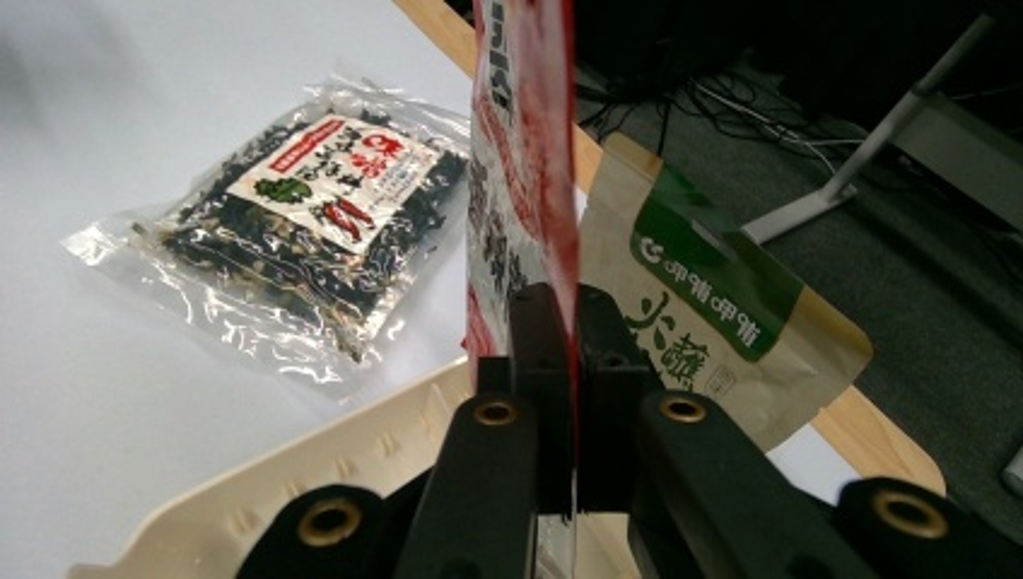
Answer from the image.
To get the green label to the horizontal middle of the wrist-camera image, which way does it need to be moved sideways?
left
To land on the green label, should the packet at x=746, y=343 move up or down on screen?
up
